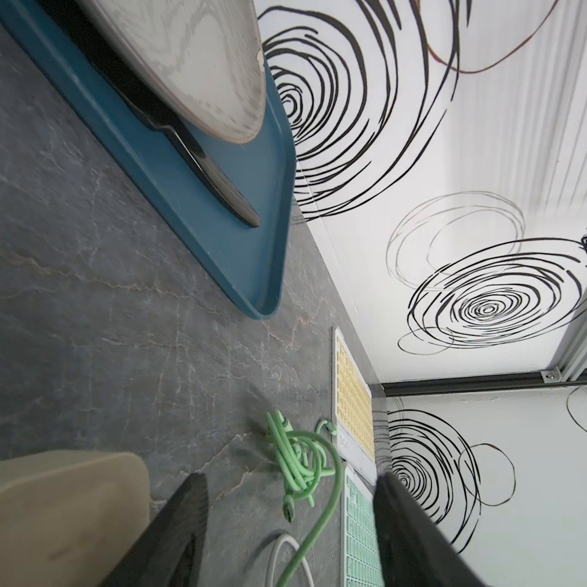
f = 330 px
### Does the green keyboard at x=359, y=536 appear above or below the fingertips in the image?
The green keyboard at x=359, y=536 appears below the fingertips in the image.

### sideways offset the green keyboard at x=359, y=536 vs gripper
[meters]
Just about 0.080 m right.

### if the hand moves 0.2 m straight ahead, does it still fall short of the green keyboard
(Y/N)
N

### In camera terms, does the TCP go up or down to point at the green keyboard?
Camera frame says down.

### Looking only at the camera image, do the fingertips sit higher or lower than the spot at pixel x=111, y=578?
In the camera image, the fingertips appear higher than the spot at pixel x=111, y=578.

